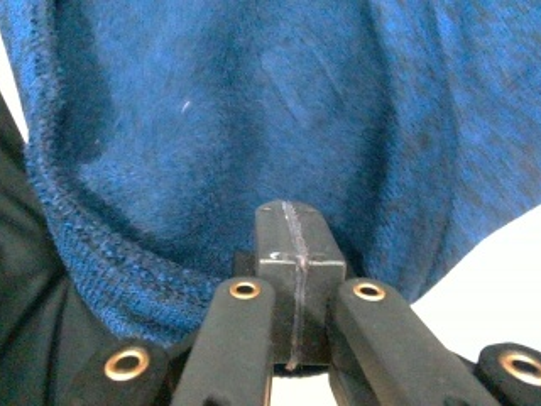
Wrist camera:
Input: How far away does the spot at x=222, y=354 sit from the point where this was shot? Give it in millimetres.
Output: 58
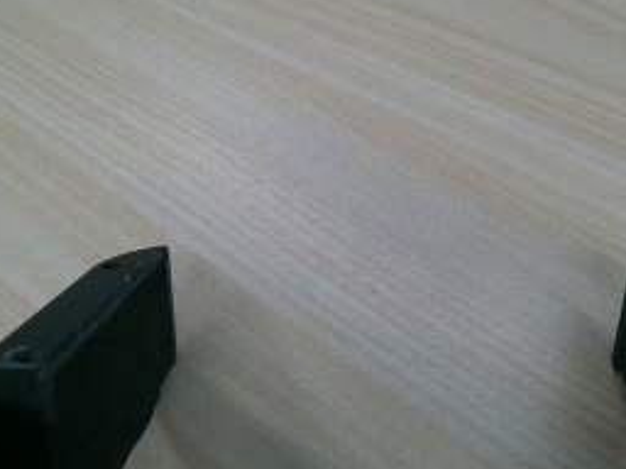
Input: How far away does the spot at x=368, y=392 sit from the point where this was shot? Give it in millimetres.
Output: 100
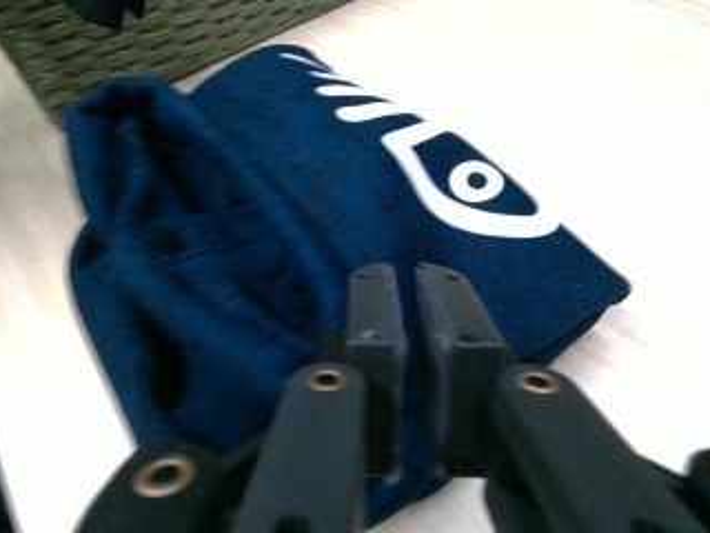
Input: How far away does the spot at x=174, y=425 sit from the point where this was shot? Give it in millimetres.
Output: 153
